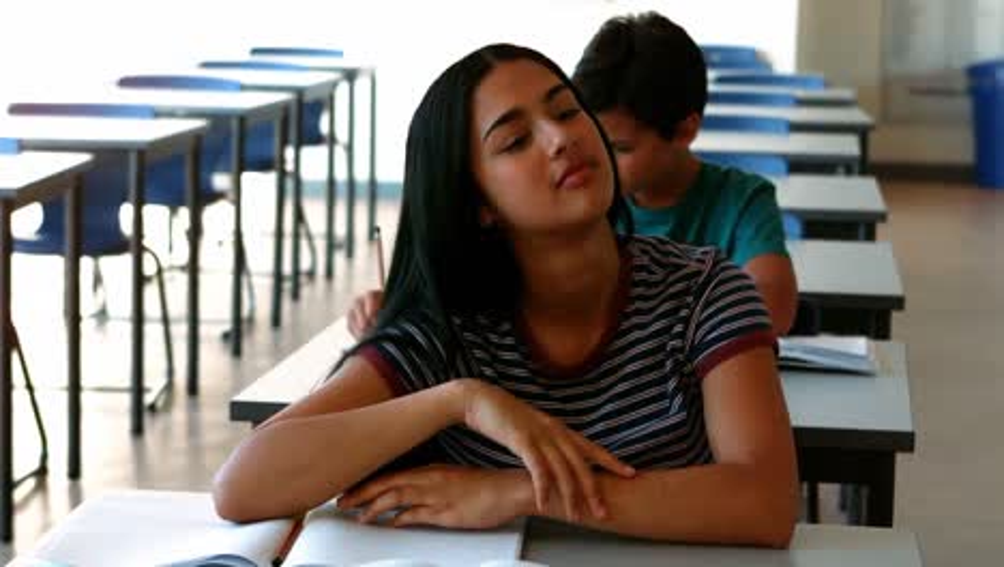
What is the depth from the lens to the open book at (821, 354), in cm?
287.1
